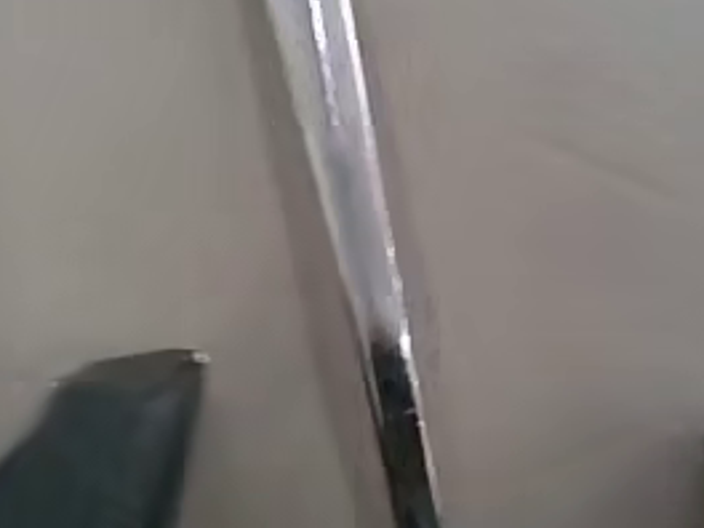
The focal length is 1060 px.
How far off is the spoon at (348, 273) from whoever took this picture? 106 mm.
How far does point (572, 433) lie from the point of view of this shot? 102 mm.
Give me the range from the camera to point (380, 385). 103 mm.
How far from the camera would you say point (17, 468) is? 75 mm.
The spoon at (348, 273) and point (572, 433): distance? 27 mm.
